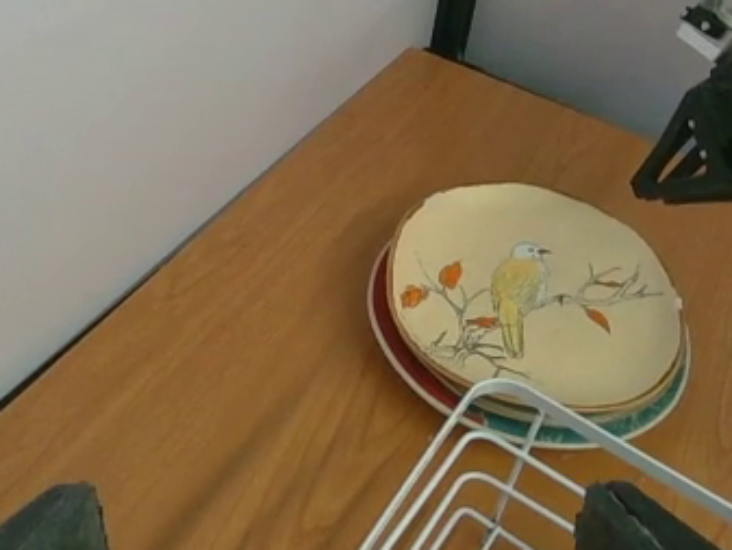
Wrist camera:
the spot at pixel (498, 220) z distance from camera: 61.2 centimetres.
the spot at pixel (568, 46) range from camera: 83.9 centimetres.
closer one (the spot at pixel (261, 131), the spot at pixel (48, 483)): The spot at pixel (48, 483).
lens-to-spot at pixel (587, 207) distance: 61.9 centimetres.
